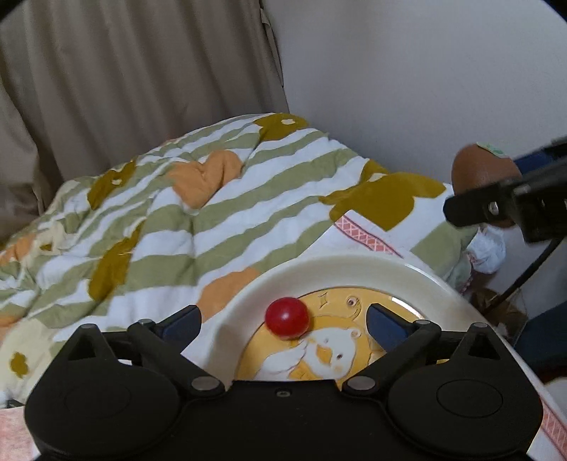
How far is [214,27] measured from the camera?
0.823 m

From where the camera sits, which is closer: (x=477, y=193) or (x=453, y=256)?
(x=477, y=193)

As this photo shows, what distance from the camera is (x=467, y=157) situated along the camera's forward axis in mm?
116

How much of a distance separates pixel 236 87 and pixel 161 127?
40.2 cm

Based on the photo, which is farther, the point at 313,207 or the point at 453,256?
the point at 313,207

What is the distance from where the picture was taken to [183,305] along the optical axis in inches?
17.44

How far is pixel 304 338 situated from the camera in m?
0.194

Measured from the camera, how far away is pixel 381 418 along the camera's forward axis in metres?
0.048

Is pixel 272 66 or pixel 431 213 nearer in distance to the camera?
pixel 431 213

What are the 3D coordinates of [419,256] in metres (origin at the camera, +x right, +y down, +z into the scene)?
(0.211, 0.014, 0.377)

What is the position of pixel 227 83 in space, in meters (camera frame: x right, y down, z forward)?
(-0.267, -0.774, 1.058)

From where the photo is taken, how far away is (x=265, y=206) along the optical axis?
603 millimetres

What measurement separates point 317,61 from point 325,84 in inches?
3.79

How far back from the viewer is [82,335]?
75mm

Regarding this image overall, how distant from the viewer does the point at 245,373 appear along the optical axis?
0.586ft

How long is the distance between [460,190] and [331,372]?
0.481 feet

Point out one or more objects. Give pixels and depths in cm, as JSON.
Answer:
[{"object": "plate", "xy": [340, 271], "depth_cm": 21.0}]

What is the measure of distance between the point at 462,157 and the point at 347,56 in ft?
2.591
